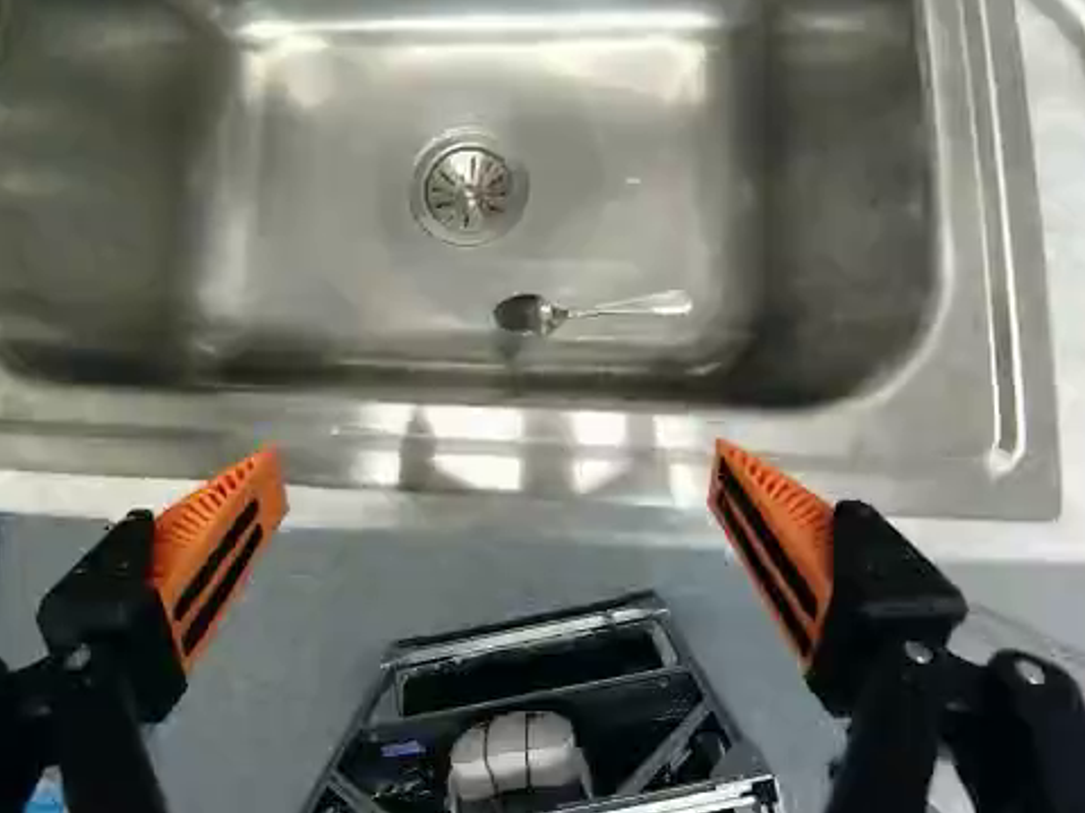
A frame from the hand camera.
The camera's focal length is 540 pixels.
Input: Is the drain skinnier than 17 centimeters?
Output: Yes
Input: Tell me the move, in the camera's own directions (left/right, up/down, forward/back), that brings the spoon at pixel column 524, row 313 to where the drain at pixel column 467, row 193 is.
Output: Left 4.9 centimeters, then up 10.9 centimeters, then forward 2.6 centimeters
